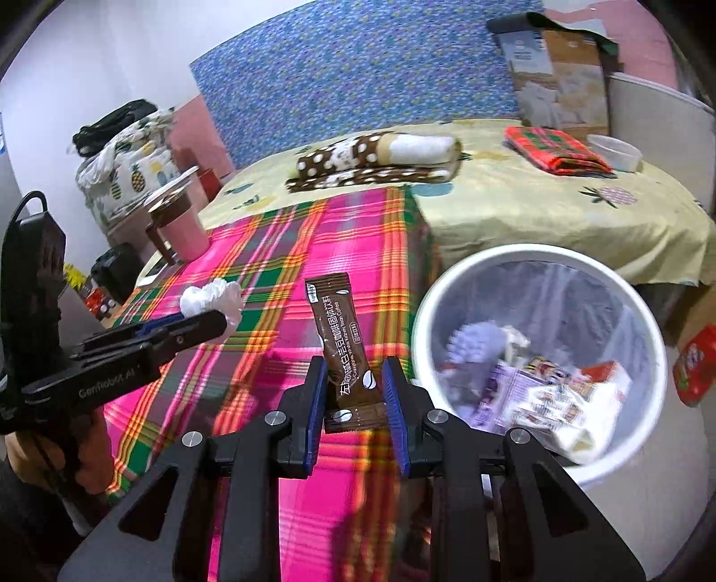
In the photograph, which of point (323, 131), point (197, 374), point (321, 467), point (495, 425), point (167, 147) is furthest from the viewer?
point (323, 131)

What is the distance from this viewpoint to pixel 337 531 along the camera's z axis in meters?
0.123

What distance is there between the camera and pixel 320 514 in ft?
0.440

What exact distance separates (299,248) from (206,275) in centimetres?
16.8

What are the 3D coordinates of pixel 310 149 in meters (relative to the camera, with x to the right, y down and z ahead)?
(-0.194, -0.732, 1.215)

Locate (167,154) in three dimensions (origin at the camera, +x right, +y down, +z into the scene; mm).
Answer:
(-871, -682, 973)

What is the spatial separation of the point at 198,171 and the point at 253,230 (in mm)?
1305

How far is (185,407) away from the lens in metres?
0.224

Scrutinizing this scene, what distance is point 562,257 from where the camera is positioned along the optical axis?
23.1 cm

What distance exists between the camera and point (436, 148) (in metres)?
0.574

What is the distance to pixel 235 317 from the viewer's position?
0.611 feet

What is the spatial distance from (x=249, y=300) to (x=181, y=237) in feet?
0.835

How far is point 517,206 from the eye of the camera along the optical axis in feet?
1.486

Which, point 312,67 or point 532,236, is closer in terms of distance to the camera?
point 532,236

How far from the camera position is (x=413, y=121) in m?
1.139

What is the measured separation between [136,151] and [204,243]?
0.881m

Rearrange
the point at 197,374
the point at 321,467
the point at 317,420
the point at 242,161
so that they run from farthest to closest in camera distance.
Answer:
1. the point at 242,161
2. the point at 197,374
3. the point at 321,467
4. the point at 317,420

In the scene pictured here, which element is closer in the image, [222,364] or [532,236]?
[222,364]

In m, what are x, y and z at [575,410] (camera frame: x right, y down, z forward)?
(0.166, 0.083, 0.139)

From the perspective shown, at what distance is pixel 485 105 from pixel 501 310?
1.276m

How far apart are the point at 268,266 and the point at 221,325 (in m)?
0.214

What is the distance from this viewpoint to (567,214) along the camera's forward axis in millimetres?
403

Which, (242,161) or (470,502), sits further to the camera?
(242,161)
